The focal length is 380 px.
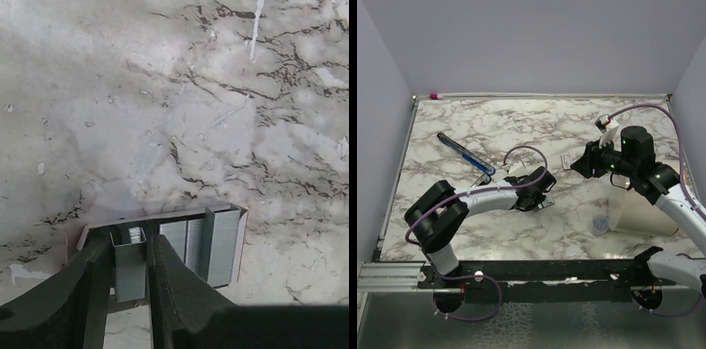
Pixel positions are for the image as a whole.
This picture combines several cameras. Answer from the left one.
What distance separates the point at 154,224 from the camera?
0.156 meters

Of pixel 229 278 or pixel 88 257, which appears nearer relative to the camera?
pixel 88 257

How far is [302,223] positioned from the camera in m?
0.199

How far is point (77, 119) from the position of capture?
5.32 inches

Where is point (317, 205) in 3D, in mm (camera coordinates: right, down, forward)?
(72, 16, 199)

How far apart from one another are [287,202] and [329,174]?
0.087 feet

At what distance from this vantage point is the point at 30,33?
0.120 m

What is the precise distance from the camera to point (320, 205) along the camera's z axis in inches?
7.85

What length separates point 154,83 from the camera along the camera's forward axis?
14.2 cm

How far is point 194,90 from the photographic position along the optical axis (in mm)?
150

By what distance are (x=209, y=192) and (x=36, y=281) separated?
0.082 m

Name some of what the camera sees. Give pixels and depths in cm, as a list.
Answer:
- staples (215, 244): 16.8 cm

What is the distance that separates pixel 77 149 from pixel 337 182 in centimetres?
13.3

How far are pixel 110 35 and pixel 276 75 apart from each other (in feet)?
0.235

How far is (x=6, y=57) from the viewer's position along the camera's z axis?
119 mm

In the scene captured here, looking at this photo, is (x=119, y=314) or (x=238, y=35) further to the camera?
(x=119, y=314)

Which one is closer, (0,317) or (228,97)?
(0,317)

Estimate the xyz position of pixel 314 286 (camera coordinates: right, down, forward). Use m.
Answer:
(0.080, 0.064, 0.221)
